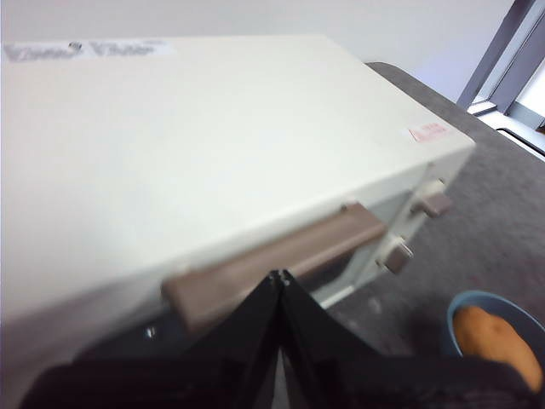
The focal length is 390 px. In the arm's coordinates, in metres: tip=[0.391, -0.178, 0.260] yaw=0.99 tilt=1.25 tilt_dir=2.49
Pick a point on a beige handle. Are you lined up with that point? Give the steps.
Beige handle: at (277, 260)
Where the gripper would land if it went straight down: (259, 364)
Error right in the image ≈ 0.008 m
Error up in the image ≈ 0.064 m
Image right, in the arm's axes = (cos(yaw), sin(yaw)) = (cos(0.99), sin(0.99)) = (0.549, 0.836)
Image up, in the arm's axes = (-sin(yaw), cos(yaw)) = (-0.836, 0.549)
Move = error right * image right + error up * image up = 0.008 * (0.549, 0.836) + 0.064 * (-0.836, 0.549) = (-0.049, 0.042) m
Goal = tip + move = (0.391, -0.178) + (-0.049, 0.042) = (0.342, -0.136) m
Length of the move = sqrt((-0.049)^2 + 0.042^2) = 0.065 m
Lined up (within 0.02 m)? 0.065 >= 0.02, so no
